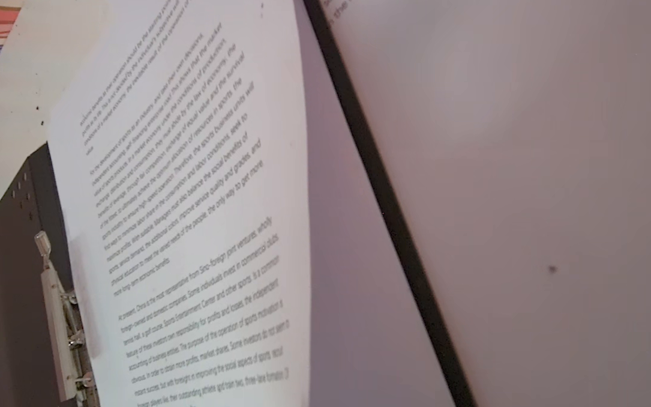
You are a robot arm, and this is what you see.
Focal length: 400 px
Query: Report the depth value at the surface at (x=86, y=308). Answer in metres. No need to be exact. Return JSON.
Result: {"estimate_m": 0.24}
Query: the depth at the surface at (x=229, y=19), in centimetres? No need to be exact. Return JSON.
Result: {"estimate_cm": 16}
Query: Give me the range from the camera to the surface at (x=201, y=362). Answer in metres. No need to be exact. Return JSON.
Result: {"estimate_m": 0.17}
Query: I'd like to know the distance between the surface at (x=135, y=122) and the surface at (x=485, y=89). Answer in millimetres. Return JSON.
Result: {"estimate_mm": 172}
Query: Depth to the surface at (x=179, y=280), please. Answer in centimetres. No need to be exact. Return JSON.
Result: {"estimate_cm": 18}
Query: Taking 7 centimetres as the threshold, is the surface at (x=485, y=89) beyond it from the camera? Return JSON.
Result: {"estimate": true}
